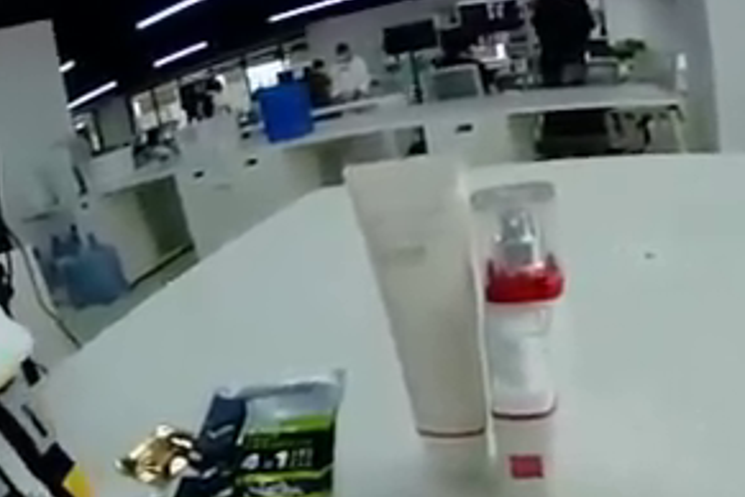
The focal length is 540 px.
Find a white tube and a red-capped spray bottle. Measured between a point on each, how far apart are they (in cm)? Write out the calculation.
White tube: at (408, 201), depth ≈ 25.0 cm
Red-capped spray bottle: at (510, 213), depth ≈ 23.7 cm
Offset across the image ≈ 4.7 cm
Depth offset = 25.0 − 23.7 = 1.3 cm
Straight-line distance = √(offset across the image² + depth offset²) = √(4.7² + 1.3²) = 4.9 cm
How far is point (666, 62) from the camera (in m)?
3.524
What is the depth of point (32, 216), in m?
3.303
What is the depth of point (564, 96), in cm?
266.3
